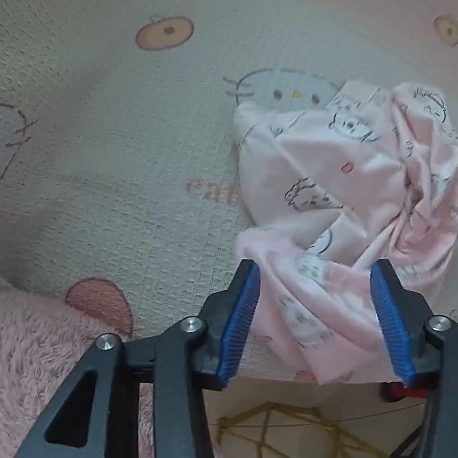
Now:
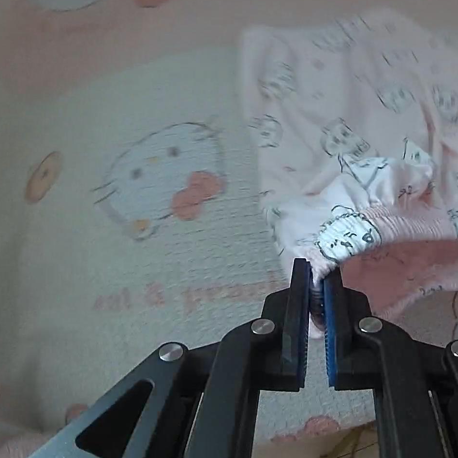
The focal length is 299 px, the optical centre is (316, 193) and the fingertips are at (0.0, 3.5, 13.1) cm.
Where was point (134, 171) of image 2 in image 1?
[275, 91]
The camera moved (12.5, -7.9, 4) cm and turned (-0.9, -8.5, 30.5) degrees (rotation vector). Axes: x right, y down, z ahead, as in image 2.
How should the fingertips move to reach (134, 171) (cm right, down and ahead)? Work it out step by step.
Same point in image 1: (275, 91)
Lens distortion: too large to triangulate
Depth ≈ 28.1 cm
Right of the camera ≈ -19.9 cm
Down from the camera ≈ -2.4 cm
Offset = (right, down, depth) - fingertips = (-19.9, -2.4, 28.1) - (0.0, 3.5, 13.1) = (-19.9, -5.9, 15.0) cm
Between the fingers? no
